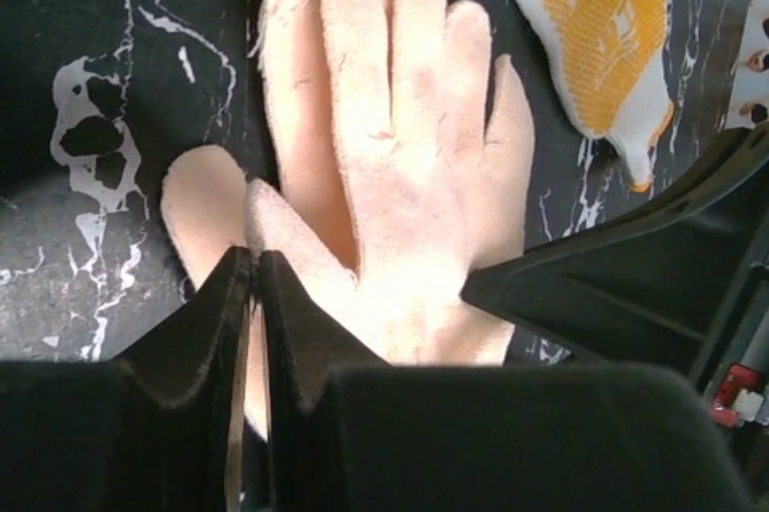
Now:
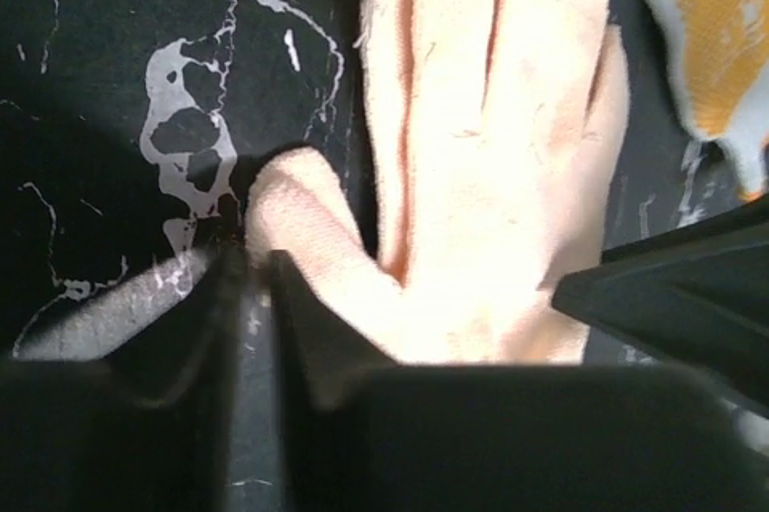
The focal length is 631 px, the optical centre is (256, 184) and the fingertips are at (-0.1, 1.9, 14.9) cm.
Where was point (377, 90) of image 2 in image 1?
[275, 97]
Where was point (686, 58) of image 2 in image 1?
[566, 64]
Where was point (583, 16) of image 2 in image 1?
[471, 40]
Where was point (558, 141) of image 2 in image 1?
[463, 148]
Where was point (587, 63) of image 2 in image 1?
[479, 79]
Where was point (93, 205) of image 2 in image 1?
[10, 202]
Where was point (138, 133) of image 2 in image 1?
[48, 139]
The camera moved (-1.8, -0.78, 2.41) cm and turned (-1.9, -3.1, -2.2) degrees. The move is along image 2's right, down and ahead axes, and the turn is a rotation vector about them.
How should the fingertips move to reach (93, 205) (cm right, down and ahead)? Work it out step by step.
In image 1: (10, 202)
Lens distortion: small
With the camera's turn undone = (10, 202) rotated by (1.9, 3.1, 2.2) degrees = (48, 172)
Parallax in x = 48 − 93 = -45 px
Pixels from centre = 48 − 256 = -208 px
Depth = (focal length × move right − pixels from centre × move ahead) ÷ parallax = (631 × (-1.8) − (-208) × 2.41) ÷ (-45) = (-1135.8 − (-501.28)) ÷ (-45) = -634.52 ÷ (-45) = 14.1 cm
Right of the camera = (x − centre x) × depth ÷ focal length = (93 − 256) × 14.1 ÷ 631 = -3.6 cm
Down from the camera = (y − centre y) × depth ÷ focal length = (205 − 184) × 14.1 ÷ 631 = 0.5 cm
Offset = (right, down, depth) − fingertips = (-3.6, 0.5, 14.1) − (-0.1, 1.9, 14.9) = (-3.5, -1.4, -0.8) cm
Would closing now pinch that exact spot? maybe
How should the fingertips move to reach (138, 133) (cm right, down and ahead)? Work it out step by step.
In image 1: (48, 139)
Lens distortion: small
With the camera's turn undone = (48, 139) rotated by (1.9, 3.1, 2.2) degrees = (87, 112)
Parallax in x = 87 − 138 = -51 px
Pixels from centre = 87 − 256 = -169 px
Depth = (focal length × move right − pixels from centre × move ahead) ÷ parallax = (631 × (-1.8) − (-169) × 2.41) ÷ (-51) = (-1135.8 − (-407.29)) ÷ (-51) = -728.51 ÷ (-51) = 14.3 cm
Right of the camera = (x − centre x) × depth ÷ focal length = (138 − 256) × 14.3 ÷ 631 = -2.7 cm
Down from the camera = (y − centre y) × depth ÷ focal length = (133 − 184) × 14.3 ÷ 631 = -1.2 cm
Offset = (right, down, depth) − fingertips = (-2.7, -1.2, 14.3) − (-0.1, 1.9, 14.9) = (-2.6, -3.1, -0.6) cm
Would closing now pinch that exact spot? no
